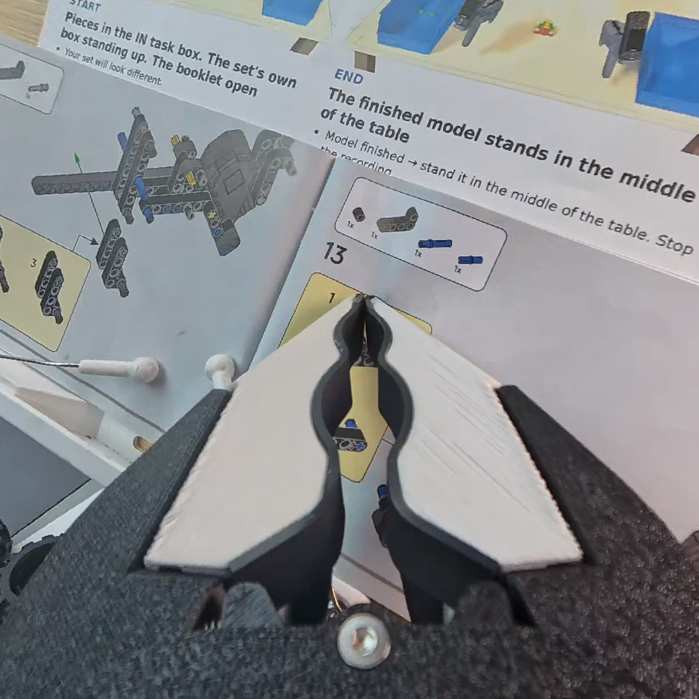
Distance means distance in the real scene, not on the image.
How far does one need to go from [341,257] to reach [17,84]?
0.174 m

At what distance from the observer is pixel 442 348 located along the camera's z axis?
10.8 cm

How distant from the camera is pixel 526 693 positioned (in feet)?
0.154

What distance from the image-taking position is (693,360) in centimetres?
11.9

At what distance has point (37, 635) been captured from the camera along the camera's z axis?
58mm

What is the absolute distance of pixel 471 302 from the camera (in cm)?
13.6

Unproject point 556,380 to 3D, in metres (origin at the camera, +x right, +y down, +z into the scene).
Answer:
(0.060, 0.009, 0.128)

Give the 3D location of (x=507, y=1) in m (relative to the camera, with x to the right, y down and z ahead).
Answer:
(0.050, -0.108, 0.139)

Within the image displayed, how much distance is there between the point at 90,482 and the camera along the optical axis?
35.7 centimetres

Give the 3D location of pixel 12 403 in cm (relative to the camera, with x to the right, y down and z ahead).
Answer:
(-13.0, 2.1, 18.5)

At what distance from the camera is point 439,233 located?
0.140m

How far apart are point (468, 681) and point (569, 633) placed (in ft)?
0.052

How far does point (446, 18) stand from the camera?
14.5 centimetres

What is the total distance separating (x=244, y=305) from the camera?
0.553 feet
